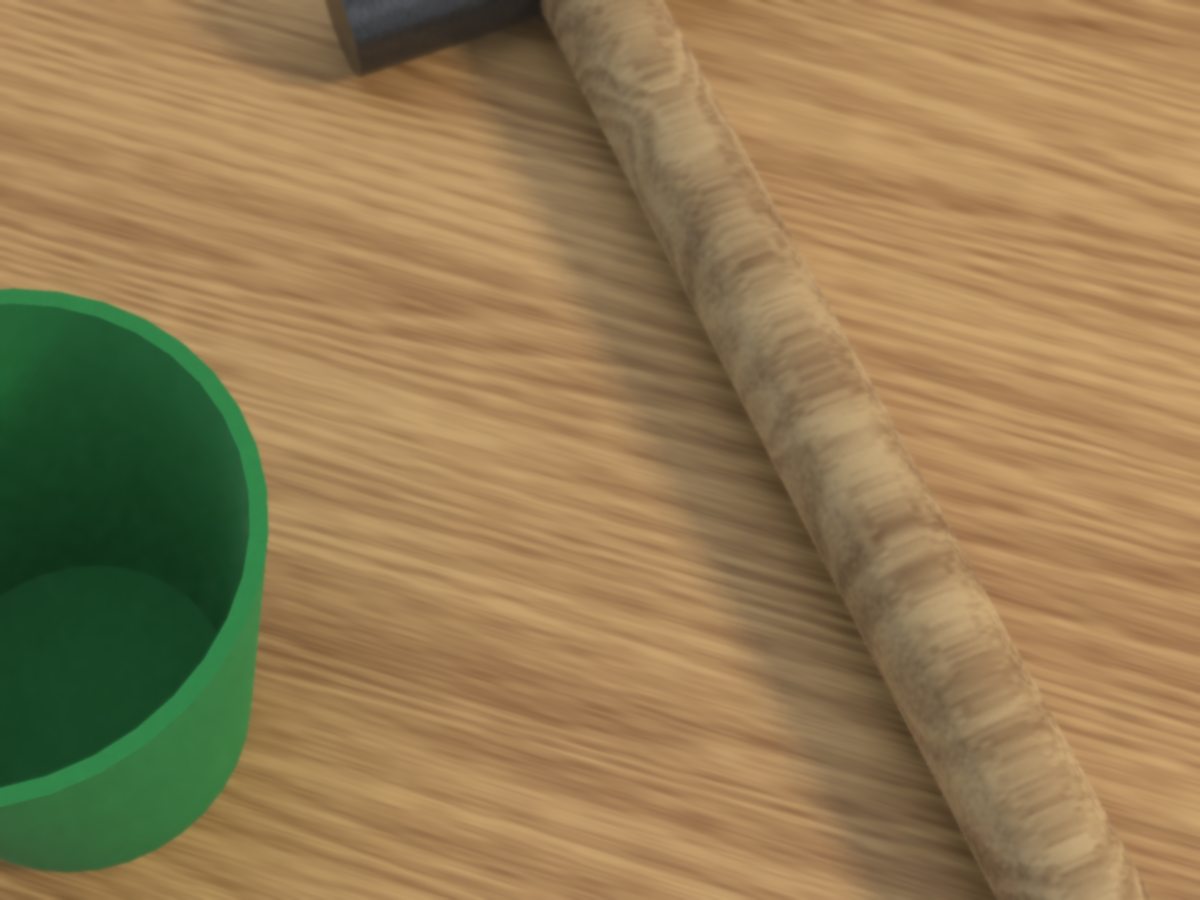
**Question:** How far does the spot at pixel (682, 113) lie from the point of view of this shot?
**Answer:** 445 millimetres

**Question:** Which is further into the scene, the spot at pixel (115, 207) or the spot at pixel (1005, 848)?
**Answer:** the spot at pixel (115, 207)

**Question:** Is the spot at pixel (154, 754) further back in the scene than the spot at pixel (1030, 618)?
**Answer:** nope

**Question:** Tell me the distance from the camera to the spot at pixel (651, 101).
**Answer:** 447 millimetres

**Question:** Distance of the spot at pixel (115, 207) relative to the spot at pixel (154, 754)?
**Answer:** 169 millimetres

